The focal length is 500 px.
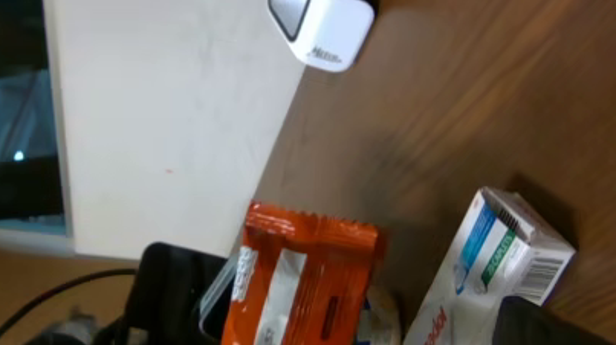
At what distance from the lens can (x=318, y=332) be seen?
0.173m

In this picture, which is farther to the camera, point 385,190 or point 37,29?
point 37,29

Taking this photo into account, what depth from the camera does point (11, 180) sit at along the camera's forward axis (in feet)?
3.006

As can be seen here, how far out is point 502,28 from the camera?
0.317 meters

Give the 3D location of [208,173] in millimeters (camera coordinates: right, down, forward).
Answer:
(-184, 2, 892)

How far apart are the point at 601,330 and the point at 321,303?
132mm

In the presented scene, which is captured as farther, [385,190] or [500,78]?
[385,190]

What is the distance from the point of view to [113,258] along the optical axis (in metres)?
1.097

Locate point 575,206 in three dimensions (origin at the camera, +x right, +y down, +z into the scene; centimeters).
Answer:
(12.2, 1.6, 25.0)

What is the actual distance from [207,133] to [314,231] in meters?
0.655

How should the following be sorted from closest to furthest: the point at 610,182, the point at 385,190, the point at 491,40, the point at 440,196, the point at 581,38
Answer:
the point at 610,182
the point at 581,38
the point at 491,40
the point at 440,196
the point at 385,190

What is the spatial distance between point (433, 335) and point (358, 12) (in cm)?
30.7

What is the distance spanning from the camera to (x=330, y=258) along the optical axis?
0.176 metres

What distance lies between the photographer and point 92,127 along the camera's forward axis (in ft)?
2.529

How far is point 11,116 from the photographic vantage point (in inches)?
30.79

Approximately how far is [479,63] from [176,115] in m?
0.537

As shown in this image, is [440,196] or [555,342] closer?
[555,342]

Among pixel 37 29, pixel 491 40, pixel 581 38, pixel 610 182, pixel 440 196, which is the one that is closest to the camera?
pixel 610 182

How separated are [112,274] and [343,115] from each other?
762 mm

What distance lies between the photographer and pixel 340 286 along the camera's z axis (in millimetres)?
175

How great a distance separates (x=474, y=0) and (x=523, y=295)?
19.5cm

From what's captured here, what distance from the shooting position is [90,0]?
1.940 feet

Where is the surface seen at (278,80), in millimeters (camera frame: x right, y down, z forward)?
(-45, -136, 729)
